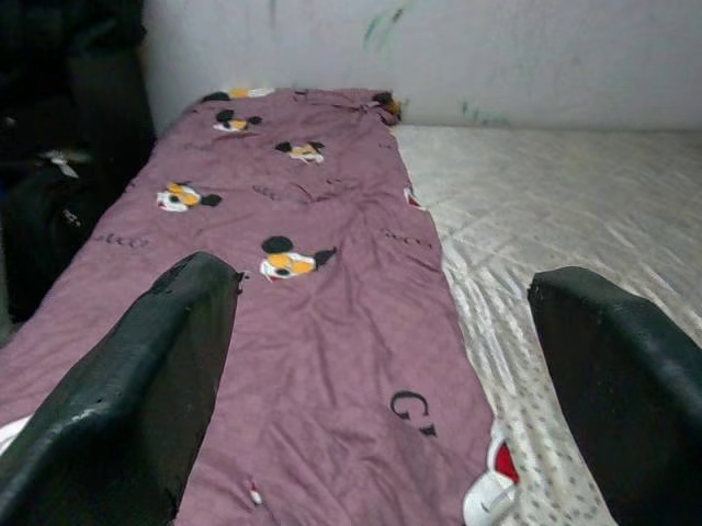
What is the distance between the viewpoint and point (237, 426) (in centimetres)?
49.3

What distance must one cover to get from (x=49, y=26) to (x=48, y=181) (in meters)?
0.344

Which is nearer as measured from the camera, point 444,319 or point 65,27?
point 444,319

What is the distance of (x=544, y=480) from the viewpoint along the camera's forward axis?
1.576 feet

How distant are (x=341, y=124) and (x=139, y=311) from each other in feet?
4.175

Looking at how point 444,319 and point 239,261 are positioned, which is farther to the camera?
point 239,261

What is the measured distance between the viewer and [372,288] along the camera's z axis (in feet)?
2.301

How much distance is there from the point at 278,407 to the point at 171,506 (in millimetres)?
402

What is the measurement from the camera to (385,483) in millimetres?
404

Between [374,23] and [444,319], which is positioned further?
[374,23]

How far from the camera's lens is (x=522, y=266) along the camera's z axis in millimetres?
805

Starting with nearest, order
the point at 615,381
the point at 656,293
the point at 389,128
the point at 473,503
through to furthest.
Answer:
the point at 615,381 → the point at 473,503 → the point at 656,293 → the point at 389,128

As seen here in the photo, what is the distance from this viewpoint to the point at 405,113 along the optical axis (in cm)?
143.9

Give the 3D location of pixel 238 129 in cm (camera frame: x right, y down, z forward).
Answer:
(-30.7, -34.3, 120.9)

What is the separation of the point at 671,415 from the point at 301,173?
101.0 cm

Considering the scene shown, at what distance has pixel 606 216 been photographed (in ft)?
3.213

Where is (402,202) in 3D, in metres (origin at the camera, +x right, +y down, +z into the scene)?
(0.104, -0.115, 0.940)

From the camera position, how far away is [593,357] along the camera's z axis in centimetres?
7.8

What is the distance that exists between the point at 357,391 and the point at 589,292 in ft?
1.577

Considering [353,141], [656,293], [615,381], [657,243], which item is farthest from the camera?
[353,141]

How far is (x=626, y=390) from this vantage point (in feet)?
0.228

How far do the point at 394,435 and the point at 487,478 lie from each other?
0.353 feet

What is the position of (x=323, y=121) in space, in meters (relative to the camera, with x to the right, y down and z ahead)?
(-0.084, -0.389, 1.283)
